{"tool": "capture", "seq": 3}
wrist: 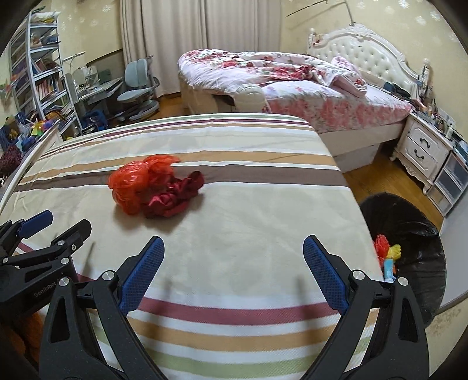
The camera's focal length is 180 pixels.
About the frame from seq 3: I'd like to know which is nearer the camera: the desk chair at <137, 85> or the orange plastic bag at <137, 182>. the orange plastic bag
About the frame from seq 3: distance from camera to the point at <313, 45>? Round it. approximately 1.90 metres
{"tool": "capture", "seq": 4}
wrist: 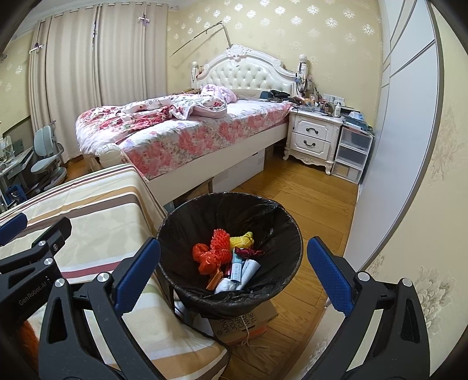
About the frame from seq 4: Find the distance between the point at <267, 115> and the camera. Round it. approximately 1.32 metres
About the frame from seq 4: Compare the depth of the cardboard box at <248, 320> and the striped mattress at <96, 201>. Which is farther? the cardboard box
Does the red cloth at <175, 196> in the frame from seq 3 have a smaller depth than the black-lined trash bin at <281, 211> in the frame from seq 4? yep
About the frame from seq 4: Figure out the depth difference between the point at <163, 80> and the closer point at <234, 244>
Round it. approximately 2.27 metres
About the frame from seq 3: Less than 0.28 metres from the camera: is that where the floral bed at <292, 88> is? nope
